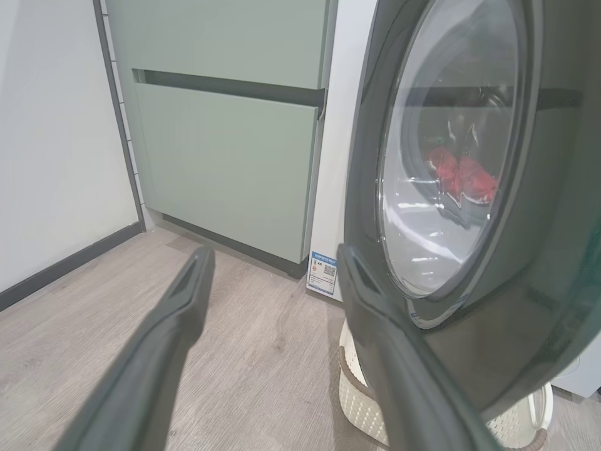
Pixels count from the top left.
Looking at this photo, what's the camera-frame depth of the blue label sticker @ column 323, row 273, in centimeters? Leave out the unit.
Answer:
76.4
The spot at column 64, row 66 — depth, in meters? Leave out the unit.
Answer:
0.692
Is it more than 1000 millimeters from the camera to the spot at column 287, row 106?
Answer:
No.
